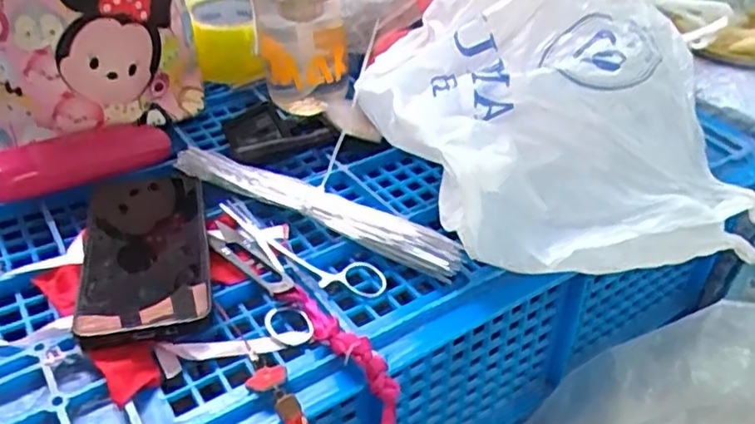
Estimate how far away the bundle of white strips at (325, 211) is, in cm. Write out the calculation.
Opposite edges: (183, 151), (461, 265)
True size across the line of sight ≈ 22.5 cm
Size in the image = √((461 − 183)² + (265 − 151)²) = 300 px
Focal length ≈ 660 px
Distance = focal length × true size / size in the image = 660 × 22.5 / 300 = 49.5 cm
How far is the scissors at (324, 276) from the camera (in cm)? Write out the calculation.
Opposite edges: (219, 205), (386, 285)
True size across the line of sight ≈ 12.7 cm
Size in the image = √((386 − 219)² + (285 − 205)²) = 185 px
Distance = focal length × true size / size in the image = 660 × 12.7 / 185 = 45.3 cm
